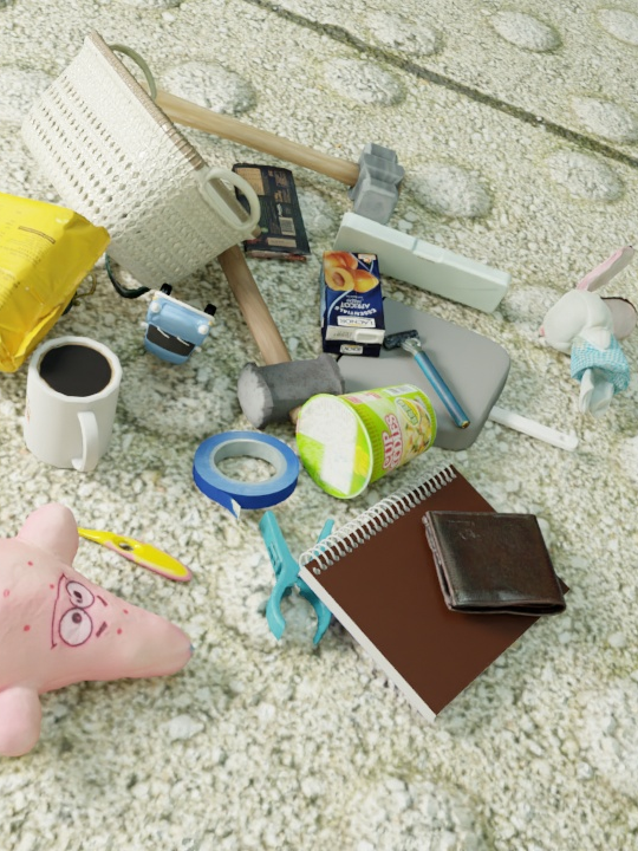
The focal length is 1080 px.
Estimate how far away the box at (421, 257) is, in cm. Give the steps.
Edges: (338, 232), (504, 296)
Physical span ≈ 20.1 cm
Span in the image = √((504 − 338)² + (296 − 232)²) = 178 px
Depth = focal length × physical span / span in the image = 1080 × 20.1 / 178 = 122.0 cm
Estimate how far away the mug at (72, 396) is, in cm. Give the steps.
Edges: (79, 336), (80, 471)
Physical span ≈ 11.6 cm
Span in the image = √((80 − 79)² + (471 − 336)²) = 135 px
Depth = focal length × physical span / span in the image = 1080 × 11.6 / 135 = 92.8 cm
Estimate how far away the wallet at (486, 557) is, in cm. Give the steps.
Edges: (440, 584), (566, 585)
Physical span ≈ 11.2 cm
Span in the image = √((566 − 440)² + (585 − 584)²) = 126 px
Depth = focal length × physical span / span in the image = 1080 × 11.2 / 126 = 96.0 cm
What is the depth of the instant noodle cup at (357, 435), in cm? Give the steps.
Edges: (295, 434), (436, 434)
Physical span ≈ 13.2 cm
Span in the image = 436 − 295 = 141 px
Depth = focal length × physical span / span in the image = 1080 × 13.2 / 141 = 101.1 cm
